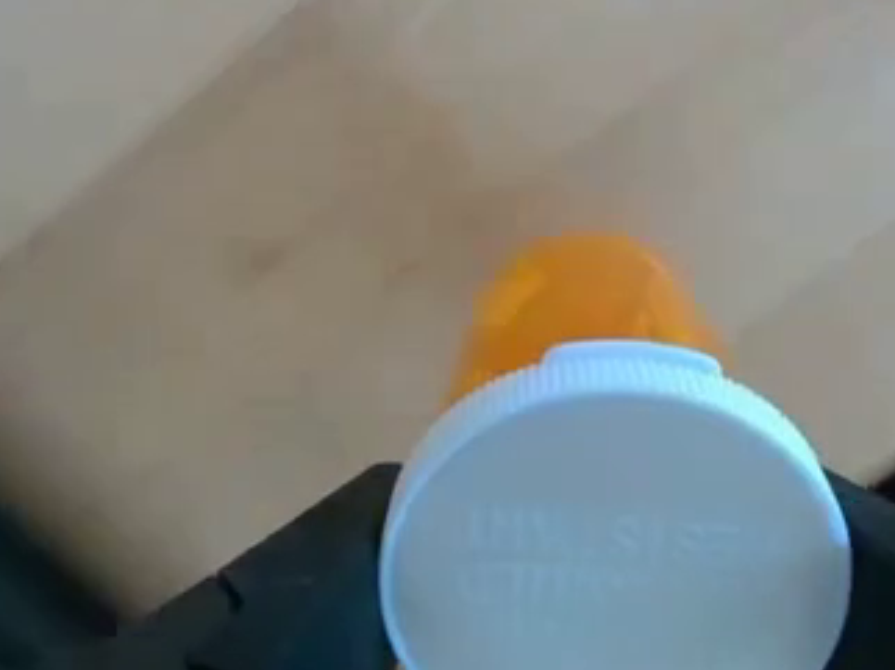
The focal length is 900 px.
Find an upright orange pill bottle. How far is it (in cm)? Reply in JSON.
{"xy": [610, 529], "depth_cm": 9.4}
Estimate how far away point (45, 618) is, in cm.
16.7
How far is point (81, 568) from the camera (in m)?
0.180
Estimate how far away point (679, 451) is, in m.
0.092
